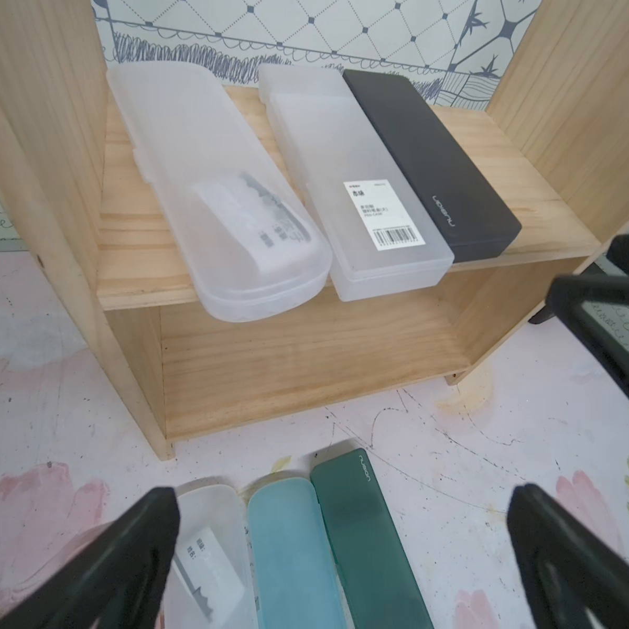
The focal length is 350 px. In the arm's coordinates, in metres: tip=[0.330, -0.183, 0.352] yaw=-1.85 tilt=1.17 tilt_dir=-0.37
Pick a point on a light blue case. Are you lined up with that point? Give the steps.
Light blue case: pixel (292, 557)
Where the gripper would land if lowered straight down: (272, 586)
Gap right in the image: about 0.017 m
Gap up in the image: about 0.023 m
Image right, in the arm's axes = (cos(yaw), sin(yaw)) = (cos(-1.85), sin(-1.85)) = (-0.276, -0.961)
Image up, in the arm's axes = (-sin(yaw), cos(yaw)) = (0.961, -0.276)
Move = gap right * image right + gap up * image up = 0.017 * (-0.276, -0.961) + 0.023 * (0.961, -0.276) = (0.017, -0.023) m
New position = tip + move = (0.330, -0.183) + (0.017, -0.023) = (0.347, -0.206) m
Distance to move = sqrt(0.017^2 + (-0.023)^2) = 0.029 m
Lined up (within 0.02 m)? 0.029 >= 0.02, so no
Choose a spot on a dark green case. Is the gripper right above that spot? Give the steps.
Dark green case: pixel (372, 564)
Where the gripper would land if lowered straight down: (272, 586)
Gap right in the image: about 0.098 m
Gap up in the image: about 0.018 m
Image right, in the arm's axes = (cos(yaw), sin(yaw)) = (cos(-1.85), sin(-1.85)) = (-0.276, -0.961)
Image up, in the arm's axes = (-sin(yaw), cos(yaw)) = (0.961, -0.276)
Move = gap right * image right + gap up * image up = 0.098 * (-0.276, -0.961) + 0.018 * (0.961, -0.276) = (-0.010, -0.099) m
New position = tip + move = (0.330, -0.183) + (-0.010, -0.099) = (0.320, -0.282) m
Distance to move = sqrt((-0.010)^2 + (-0.099)^2) = 0.100 m
Lined up (within 0.02 m)? 0.100 >= 0.02, so no
